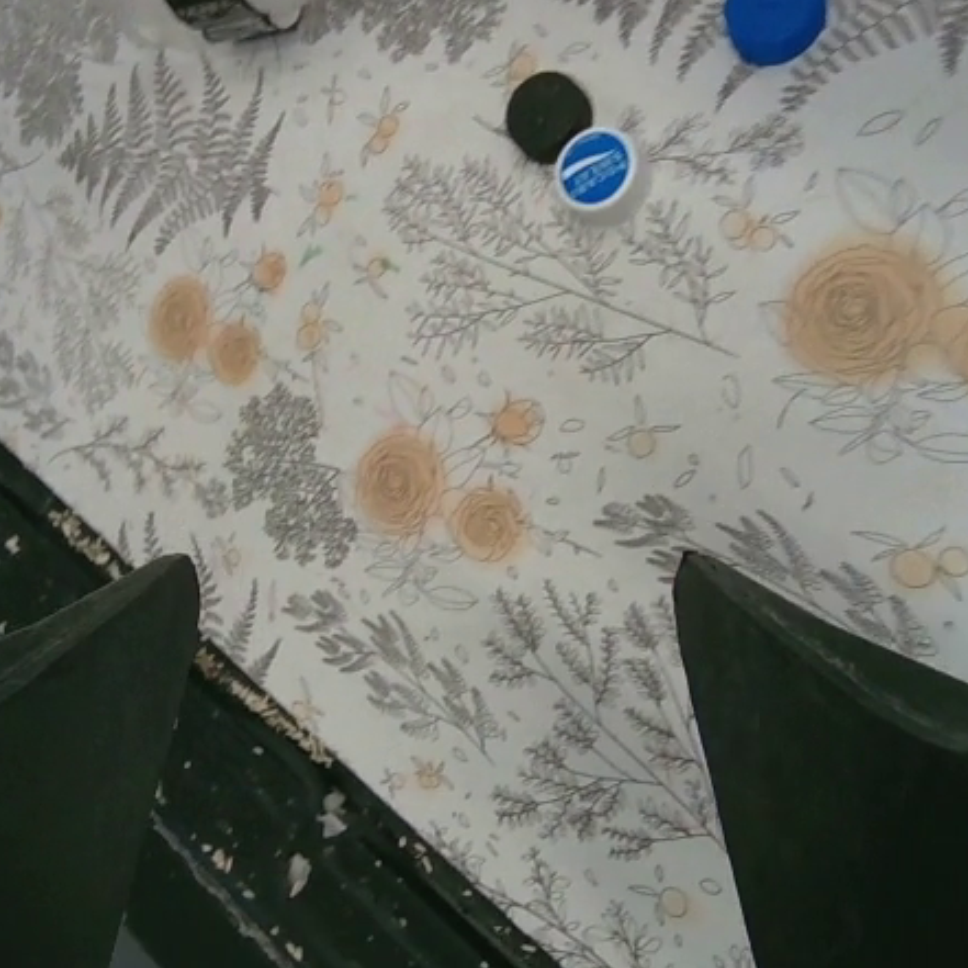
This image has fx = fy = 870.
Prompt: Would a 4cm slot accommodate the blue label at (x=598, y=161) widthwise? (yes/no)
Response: yes

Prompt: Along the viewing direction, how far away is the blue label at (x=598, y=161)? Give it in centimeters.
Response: 28.8cm

